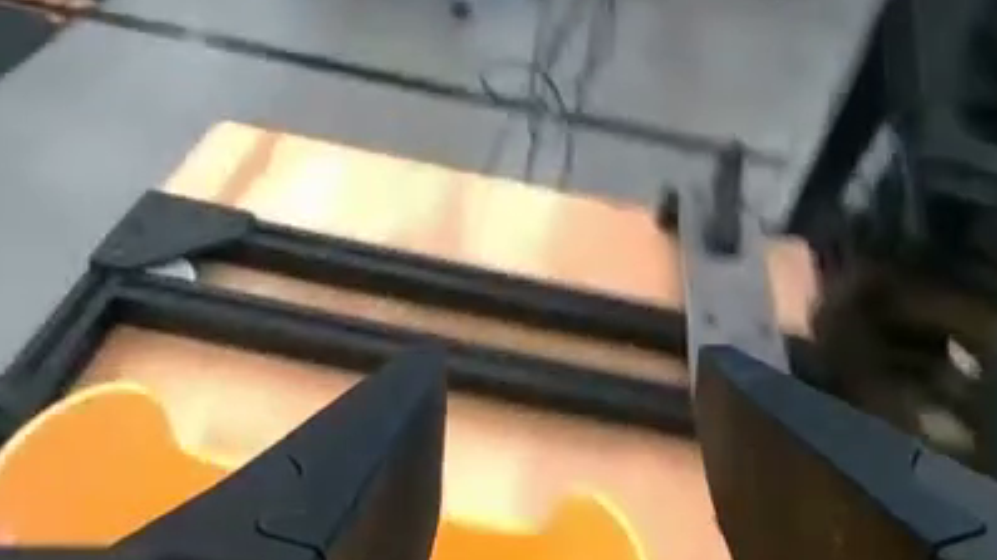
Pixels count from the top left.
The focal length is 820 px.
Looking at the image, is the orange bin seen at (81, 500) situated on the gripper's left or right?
Left
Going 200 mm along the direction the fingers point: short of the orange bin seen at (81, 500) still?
No
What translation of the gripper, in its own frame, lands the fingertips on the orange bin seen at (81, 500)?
Left 150 mm, down 115 mm, forward 118 mm
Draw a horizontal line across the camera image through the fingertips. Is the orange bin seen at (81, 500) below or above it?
Below
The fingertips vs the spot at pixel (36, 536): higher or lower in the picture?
Higher
